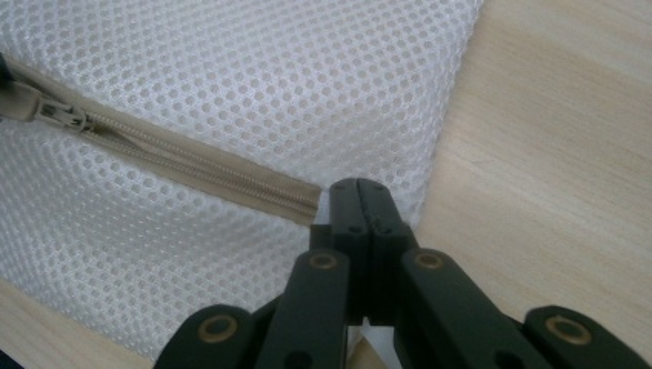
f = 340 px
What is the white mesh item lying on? A light wood-grain surface
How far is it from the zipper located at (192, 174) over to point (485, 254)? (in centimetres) 9.7 cm.
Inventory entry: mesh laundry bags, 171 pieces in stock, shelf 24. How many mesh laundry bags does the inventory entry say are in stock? 171 pieces
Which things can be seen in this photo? A white mesh item with a beige zipper, a light wood-grain surface and a black gripper are in view.
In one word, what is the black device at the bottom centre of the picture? Gripper
